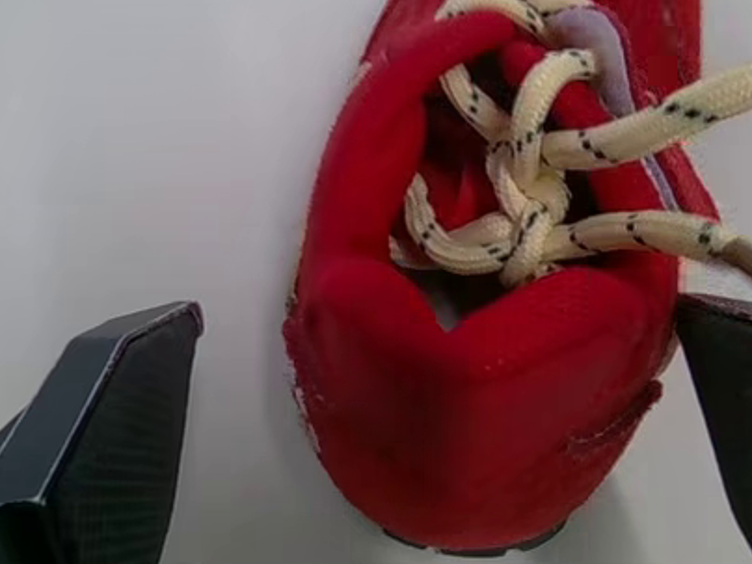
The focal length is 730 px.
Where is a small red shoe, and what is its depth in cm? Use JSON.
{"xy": [468, 429], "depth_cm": 8.0}
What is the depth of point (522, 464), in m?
0.086
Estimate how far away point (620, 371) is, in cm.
8.8
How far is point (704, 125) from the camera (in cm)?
8.2
